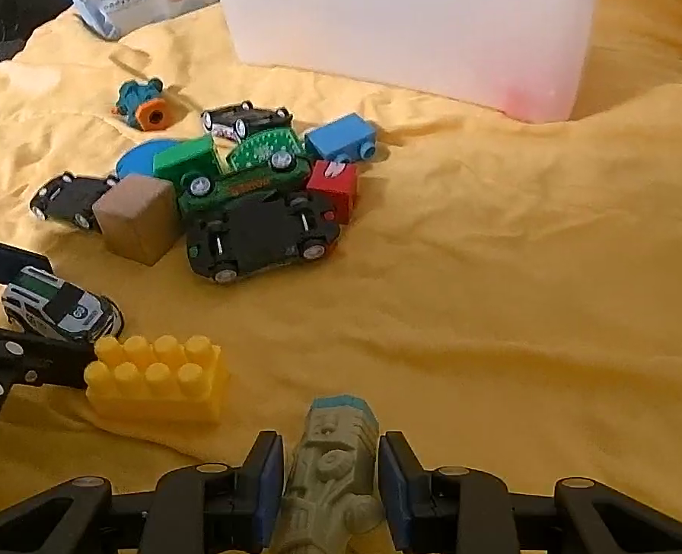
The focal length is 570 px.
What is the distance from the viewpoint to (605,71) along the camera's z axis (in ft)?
1.138

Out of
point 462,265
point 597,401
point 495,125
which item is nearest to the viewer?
point 597,401

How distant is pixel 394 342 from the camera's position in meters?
0.210

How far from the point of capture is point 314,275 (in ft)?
0.782

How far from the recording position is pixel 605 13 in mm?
401

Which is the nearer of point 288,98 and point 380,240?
point 380,240

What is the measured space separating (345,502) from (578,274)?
15.1cm

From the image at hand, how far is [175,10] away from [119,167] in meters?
0.238

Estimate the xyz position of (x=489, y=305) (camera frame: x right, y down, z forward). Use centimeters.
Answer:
(5.8, 1.1, 21.8)

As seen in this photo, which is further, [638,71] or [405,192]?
[638,71]

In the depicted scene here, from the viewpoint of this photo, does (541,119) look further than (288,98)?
No

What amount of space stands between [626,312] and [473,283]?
0.213 feet

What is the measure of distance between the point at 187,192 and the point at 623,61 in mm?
320

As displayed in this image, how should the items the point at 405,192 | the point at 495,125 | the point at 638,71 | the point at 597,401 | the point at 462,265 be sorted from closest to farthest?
the point at 597,401 → the point at 462,265 → the point at 405,192 → the point at 495,125 → the point at 638,71

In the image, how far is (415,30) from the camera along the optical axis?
30.5cm

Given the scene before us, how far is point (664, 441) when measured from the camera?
0.169 meters

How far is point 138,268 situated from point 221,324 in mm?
58

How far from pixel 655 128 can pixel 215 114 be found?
260 mm

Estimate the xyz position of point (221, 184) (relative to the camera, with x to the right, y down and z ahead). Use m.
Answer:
(-0.054, -0.042, 0.251)

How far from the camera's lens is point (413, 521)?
92 mm

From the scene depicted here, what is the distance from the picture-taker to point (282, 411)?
19.4 cm

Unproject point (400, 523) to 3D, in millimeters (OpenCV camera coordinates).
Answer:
(11, 44, 95)

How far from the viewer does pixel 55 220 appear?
0.889ft
